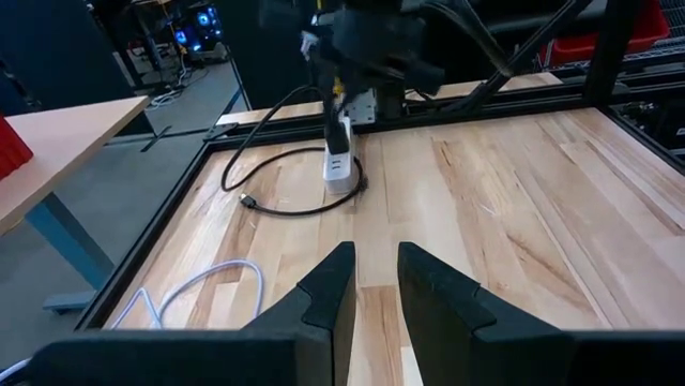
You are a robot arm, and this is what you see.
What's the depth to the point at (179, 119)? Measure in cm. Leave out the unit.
316.3
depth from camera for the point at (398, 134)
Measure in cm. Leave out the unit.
64.1
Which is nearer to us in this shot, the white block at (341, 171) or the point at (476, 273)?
point at (476, 273)
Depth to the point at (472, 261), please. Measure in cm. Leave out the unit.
39.3
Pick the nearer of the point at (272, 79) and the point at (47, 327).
point at (47, 327)
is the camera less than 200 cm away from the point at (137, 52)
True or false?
false
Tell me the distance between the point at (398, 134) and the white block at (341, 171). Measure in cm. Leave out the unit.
18.8
